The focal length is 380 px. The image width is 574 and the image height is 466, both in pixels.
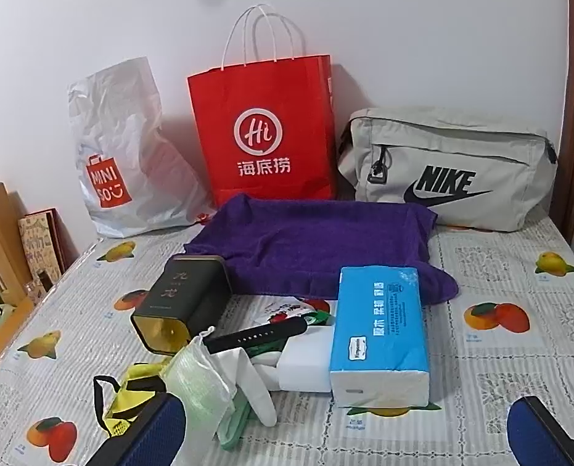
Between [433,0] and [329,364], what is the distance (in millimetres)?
655

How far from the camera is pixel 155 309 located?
408 mm

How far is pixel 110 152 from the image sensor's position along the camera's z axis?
0.604m

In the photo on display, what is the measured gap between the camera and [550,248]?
0.505m

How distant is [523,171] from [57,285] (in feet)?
2.756

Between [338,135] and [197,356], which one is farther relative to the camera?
[338,135]

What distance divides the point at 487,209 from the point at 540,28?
0.412 meters

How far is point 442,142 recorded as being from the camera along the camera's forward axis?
56.6 centimetres

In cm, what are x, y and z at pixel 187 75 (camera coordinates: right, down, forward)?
(-21.3, -33.0, 72.7)

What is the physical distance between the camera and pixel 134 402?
1.151 ft

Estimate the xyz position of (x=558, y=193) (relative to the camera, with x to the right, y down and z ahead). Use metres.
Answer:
(0.573, -0.107, 0.663)

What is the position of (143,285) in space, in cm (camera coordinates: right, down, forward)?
(-22.8, 7.6, 56.7)

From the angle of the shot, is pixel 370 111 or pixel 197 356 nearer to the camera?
pixel 197 356

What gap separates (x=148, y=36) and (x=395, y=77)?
515 millimetres

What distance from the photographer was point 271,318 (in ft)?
1.433

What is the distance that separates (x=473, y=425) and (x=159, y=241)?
1.950ft

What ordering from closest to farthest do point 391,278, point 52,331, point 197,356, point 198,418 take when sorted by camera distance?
point 198,418 → point 197,356 → point 391,278 → point 52,331

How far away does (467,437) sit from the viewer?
27.1 cm

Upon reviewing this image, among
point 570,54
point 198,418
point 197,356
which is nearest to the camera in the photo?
point 198,418

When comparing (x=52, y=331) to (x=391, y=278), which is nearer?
(x=391, y=278)

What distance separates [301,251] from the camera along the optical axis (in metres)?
0.574

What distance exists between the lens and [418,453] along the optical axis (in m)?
0.269

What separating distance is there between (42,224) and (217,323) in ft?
2.594
